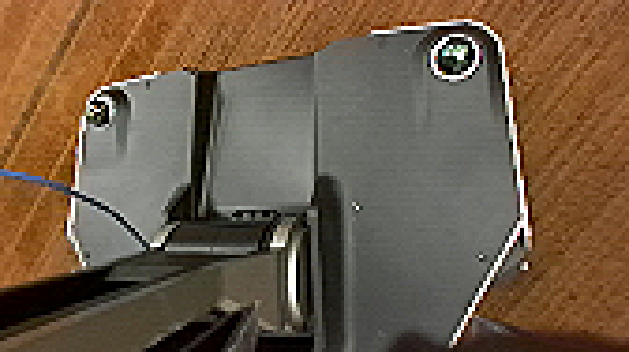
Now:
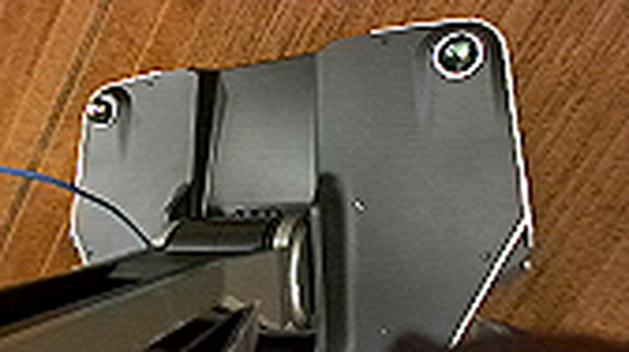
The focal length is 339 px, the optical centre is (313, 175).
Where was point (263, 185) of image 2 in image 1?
[262, 185]
